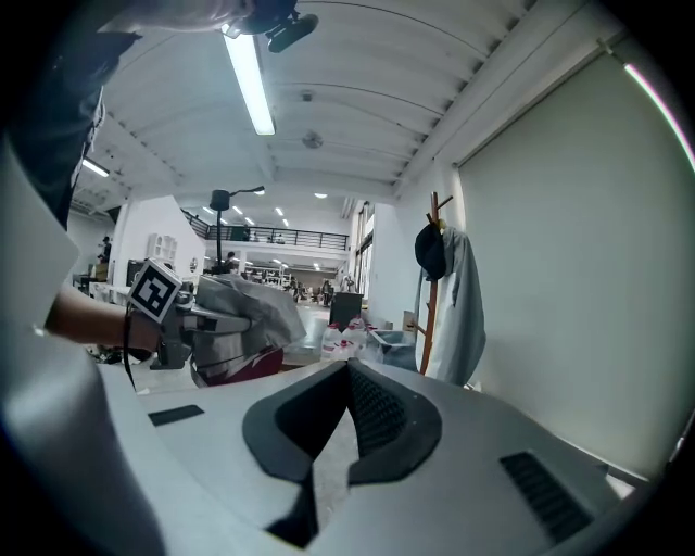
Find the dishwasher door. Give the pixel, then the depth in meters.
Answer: I can't spot any dishwasher door.
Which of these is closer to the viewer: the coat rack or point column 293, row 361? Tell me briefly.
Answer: The coat rack sits closer.
